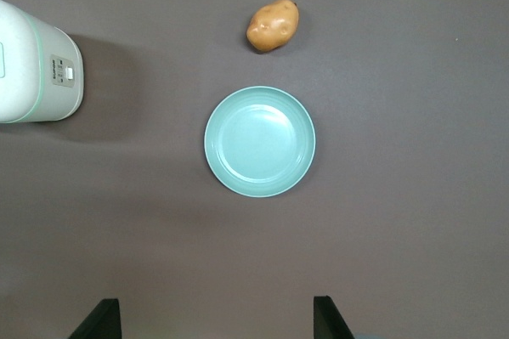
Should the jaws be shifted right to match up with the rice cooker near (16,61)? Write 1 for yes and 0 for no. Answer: 0
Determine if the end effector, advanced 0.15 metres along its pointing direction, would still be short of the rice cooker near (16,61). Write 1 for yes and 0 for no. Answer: 1
